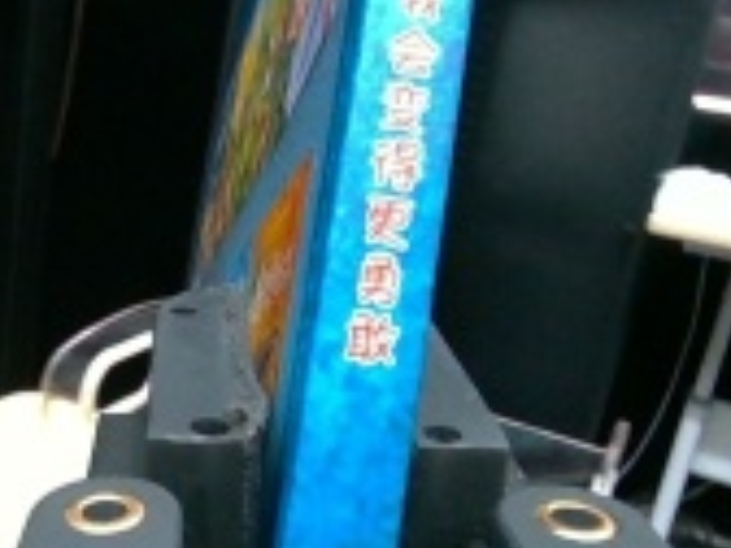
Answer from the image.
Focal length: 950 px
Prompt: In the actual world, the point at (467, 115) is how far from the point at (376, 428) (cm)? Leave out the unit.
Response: 212.6

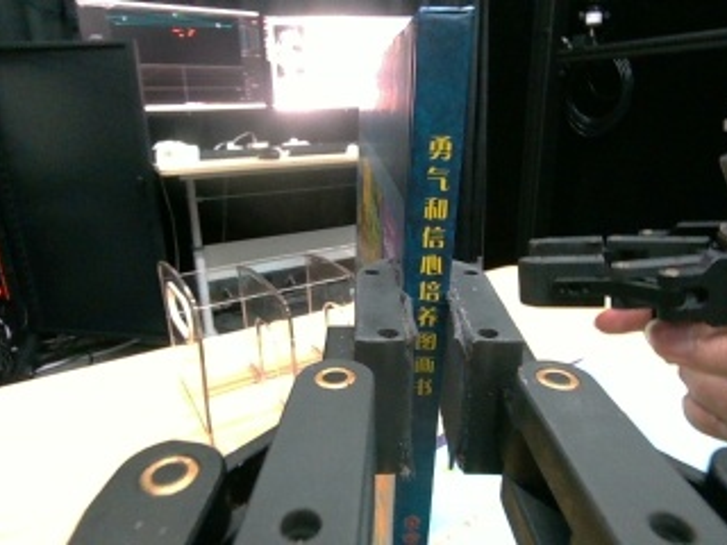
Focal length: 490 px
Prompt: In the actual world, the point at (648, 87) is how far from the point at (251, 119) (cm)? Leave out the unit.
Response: 141.5

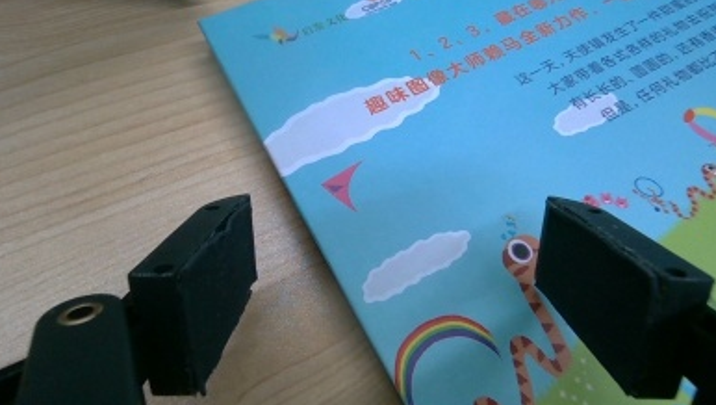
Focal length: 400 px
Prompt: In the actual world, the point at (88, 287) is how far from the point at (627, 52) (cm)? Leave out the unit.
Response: 18.5

